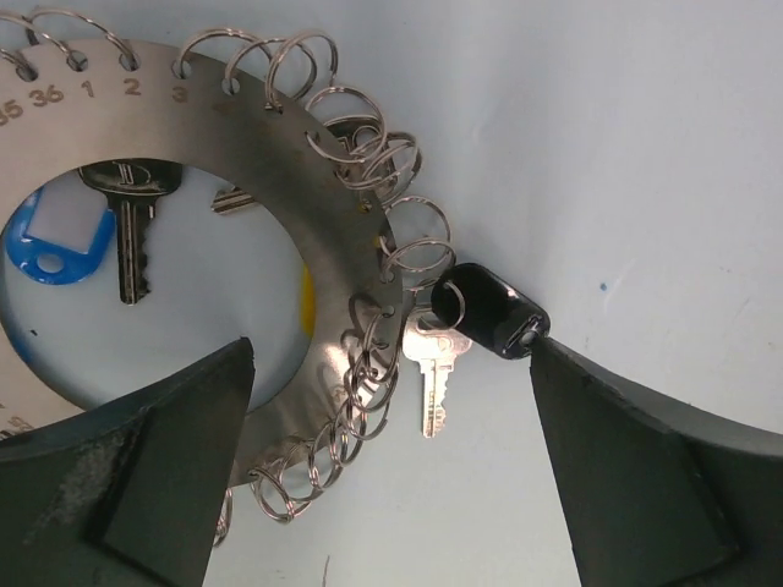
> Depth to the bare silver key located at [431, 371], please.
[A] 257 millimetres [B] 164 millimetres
B
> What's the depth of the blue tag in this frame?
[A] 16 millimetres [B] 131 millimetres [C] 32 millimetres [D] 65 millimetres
B
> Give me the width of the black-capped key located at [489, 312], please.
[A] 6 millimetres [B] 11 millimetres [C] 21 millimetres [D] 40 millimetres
C
